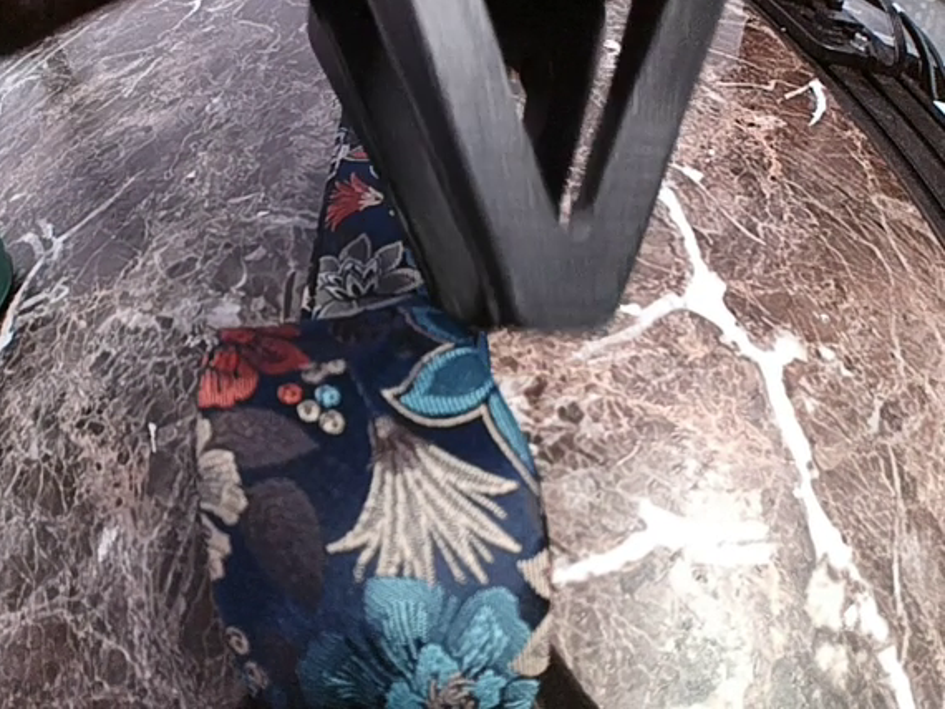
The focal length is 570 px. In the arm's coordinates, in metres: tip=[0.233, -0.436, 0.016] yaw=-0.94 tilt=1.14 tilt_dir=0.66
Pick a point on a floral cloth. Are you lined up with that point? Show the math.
Floral cloth: at (372, 517)
Spot straight below the gripper: (414, 614)
Gap right in the image ≈ -0.001 m
Gap up in the image ≈ 0.002 m
Image right, in the arm's axes = (cos(yaw), sin(yaw)) = (cos(-0.94), sin(-0.94)) = (0.590, -0.808)
Image up, in the arm's axes = (-sin(yaw), cos(yaw)) = (0.808, 0.590)
Move = gap right · image right + gap up · image up = -0.001 · (0.590, -0.808) + 0.002 · (0.808, 0.590) = (0.001, 0.002) m
Goal = tip + move = (0.233, -0.436) + (0.001, 0.002) = (0.234, -0.434) m
Length of the move = √(0.001² + 0.002²) = 0.002 m
Lined up (within 0.02 m)? 0.002 < 0.02, so yes
